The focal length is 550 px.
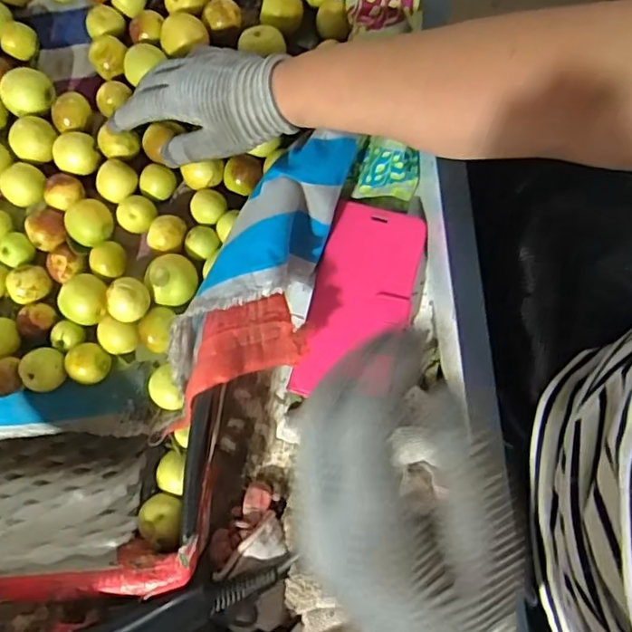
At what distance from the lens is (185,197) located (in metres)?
0.486

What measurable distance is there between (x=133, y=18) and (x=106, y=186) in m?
0.159

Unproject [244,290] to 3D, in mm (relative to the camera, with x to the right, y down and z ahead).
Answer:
(-52, -19, 402)

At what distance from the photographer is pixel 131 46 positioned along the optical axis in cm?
47.6

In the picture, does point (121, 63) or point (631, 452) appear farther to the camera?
point (121, 63)

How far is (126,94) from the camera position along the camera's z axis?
0.479m

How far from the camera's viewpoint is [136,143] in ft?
1.555

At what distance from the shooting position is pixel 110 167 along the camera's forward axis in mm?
468

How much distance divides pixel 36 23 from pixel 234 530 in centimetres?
49.2

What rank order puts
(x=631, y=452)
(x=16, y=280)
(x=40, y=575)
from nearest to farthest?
(x=631, y=452) < (x=40, y=575) < (x=16, y=280)

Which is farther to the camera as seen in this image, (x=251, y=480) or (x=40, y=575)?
(x=251, y=480)

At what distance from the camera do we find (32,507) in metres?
0.469

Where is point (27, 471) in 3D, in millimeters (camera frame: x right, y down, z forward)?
(-268, 144, 513)

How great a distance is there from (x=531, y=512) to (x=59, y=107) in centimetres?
50.0

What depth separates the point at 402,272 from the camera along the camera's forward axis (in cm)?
46.4

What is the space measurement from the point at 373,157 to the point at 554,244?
16.0 cm

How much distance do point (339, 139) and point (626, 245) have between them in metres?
0.231

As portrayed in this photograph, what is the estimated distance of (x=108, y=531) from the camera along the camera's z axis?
439 millimetres

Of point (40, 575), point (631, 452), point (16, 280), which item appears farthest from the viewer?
point (16, 280)

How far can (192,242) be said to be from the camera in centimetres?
46.2

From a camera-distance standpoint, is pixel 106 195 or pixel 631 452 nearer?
pixel 631 452

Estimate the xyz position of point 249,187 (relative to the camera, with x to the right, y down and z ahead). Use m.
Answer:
(-0.057, -0.109, 0.471)

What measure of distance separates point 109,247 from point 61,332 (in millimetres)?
81
